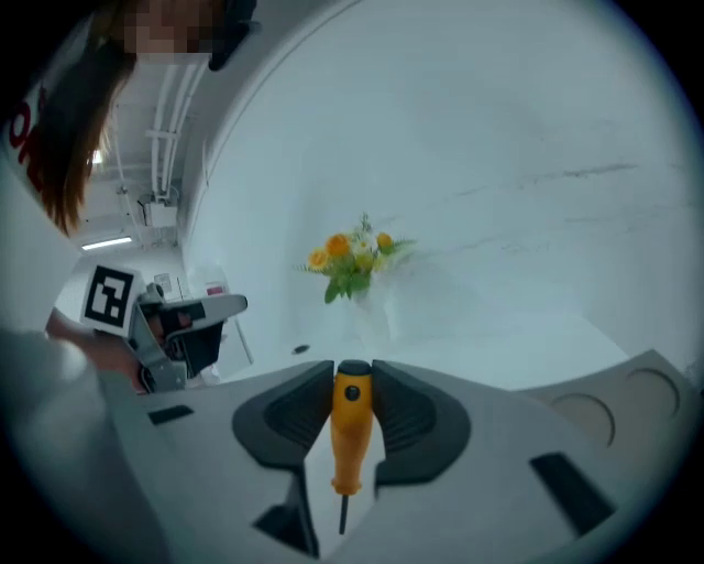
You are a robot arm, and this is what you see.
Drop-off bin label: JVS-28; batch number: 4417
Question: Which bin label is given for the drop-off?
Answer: The drop-off bin label is JVS-28.

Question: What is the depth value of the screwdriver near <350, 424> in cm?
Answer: Approximately 9.4 centimetres.

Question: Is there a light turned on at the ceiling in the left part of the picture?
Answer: Yes, a bright strip light is on at the ceiling on the left.

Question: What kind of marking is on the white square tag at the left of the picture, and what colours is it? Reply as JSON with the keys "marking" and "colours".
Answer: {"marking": "blocky square marker pattern", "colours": ["black", "white"]}

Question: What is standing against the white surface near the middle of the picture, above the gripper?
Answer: It is a bunch of flowers with green leaves in a white vase.

